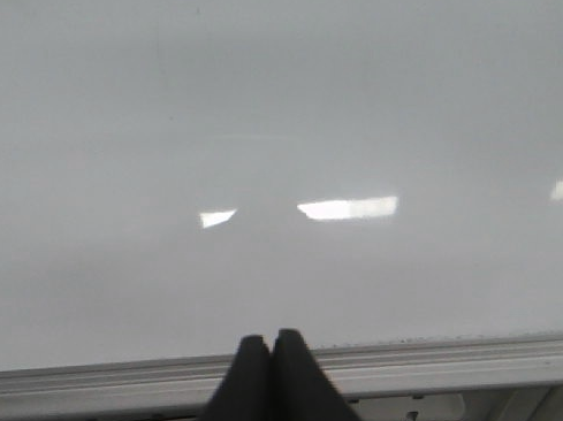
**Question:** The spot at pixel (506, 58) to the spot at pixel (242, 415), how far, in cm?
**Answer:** Straight line: 19.3 centimetres.

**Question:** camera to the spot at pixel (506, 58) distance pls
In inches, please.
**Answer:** Roughly 8.8 inches from the viewpoint.

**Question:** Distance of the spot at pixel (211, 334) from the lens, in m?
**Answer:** 0.235 metres or so.

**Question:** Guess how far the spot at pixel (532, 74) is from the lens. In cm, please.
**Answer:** Around 22.5 centimetres.

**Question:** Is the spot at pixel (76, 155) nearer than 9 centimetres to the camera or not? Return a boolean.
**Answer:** False

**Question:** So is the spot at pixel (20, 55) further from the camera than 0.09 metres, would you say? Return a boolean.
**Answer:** True

